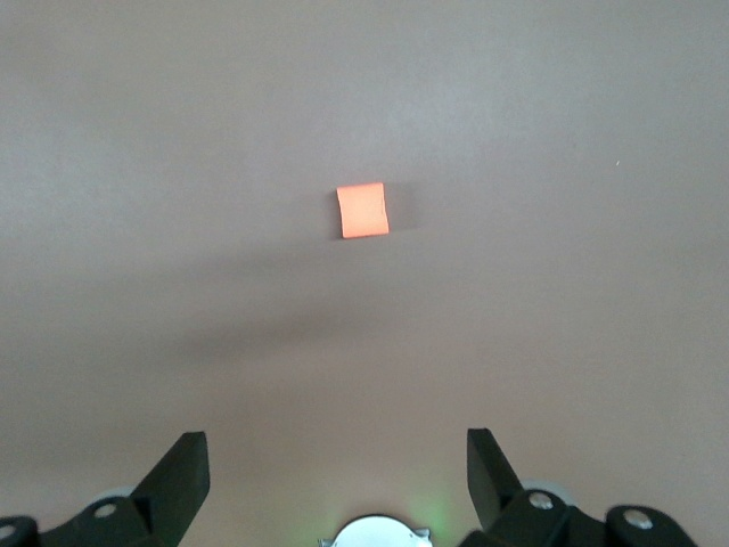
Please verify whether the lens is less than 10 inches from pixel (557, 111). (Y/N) N
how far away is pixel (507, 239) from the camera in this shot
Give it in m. around 0.622 meters
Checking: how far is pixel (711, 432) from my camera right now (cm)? around 68.7 centimeters
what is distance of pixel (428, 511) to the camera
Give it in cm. around 72.4 centimeters
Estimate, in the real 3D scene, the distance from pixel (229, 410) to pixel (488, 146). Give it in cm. around 54.7 centimeters
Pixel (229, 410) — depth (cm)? around 68.4 centimeters
